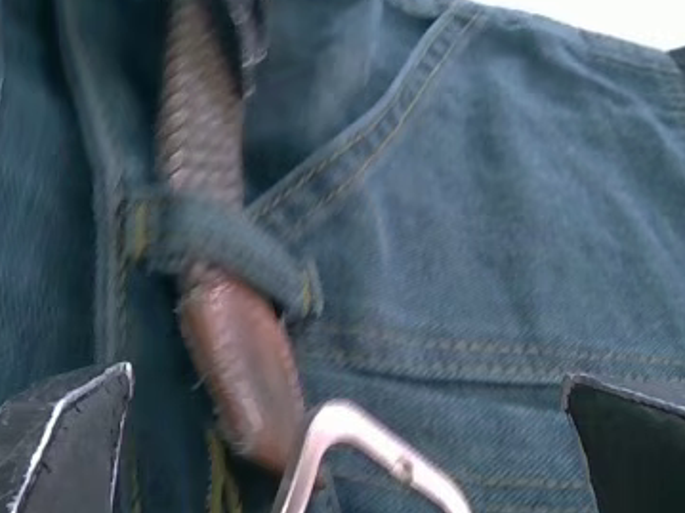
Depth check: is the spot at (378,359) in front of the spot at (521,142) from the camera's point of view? Yep.
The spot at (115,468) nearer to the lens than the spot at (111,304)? Yep.
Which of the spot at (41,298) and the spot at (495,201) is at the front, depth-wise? The spot at (41,298).
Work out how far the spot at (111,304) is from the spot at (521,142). 16.0 cm.
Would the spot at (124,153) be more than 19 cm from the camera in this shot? Nope.
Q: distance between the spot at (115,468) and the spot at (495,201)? 15.2 cm.
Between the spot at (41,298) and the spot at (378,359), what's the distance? 7.4 cm.
